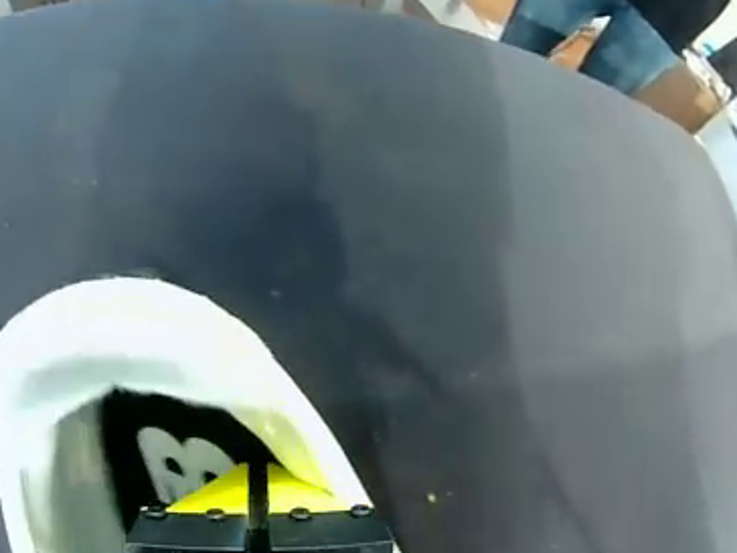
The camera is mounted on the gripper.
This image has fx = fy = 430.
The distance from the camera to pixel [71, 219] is 0.162 meters.
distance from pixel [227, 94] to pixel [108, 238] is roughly 0.109 meters
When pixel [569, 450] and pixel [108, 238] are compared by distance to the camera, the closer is pixel [108, 238].
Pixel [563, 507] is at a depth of 0.200 meters.
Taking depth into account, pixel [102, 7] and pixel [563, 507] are 0.438 meters apart.
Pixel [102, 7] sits 0.219 meters from the camera.
